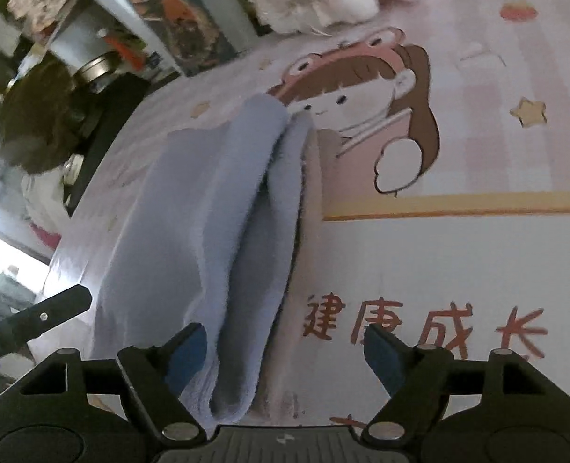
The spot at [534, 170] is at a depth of 156 millimeters.
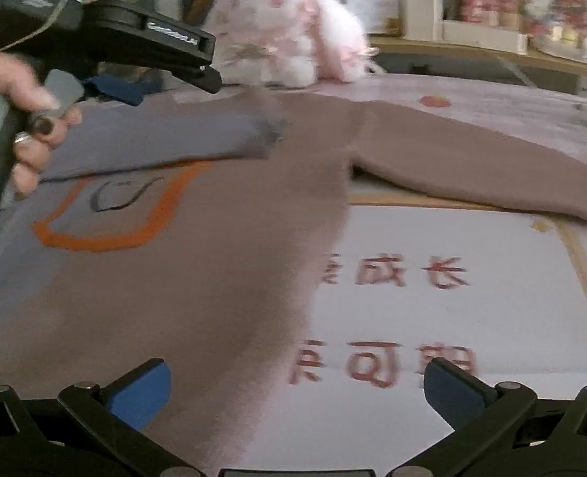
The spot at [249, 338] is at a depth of 182 millimeters.
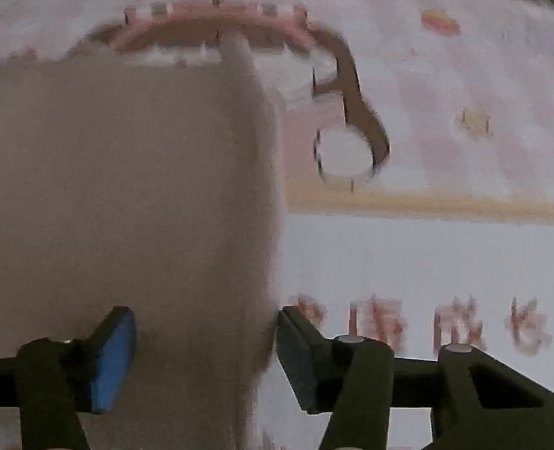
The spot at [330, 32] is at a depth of 350 millimeters.
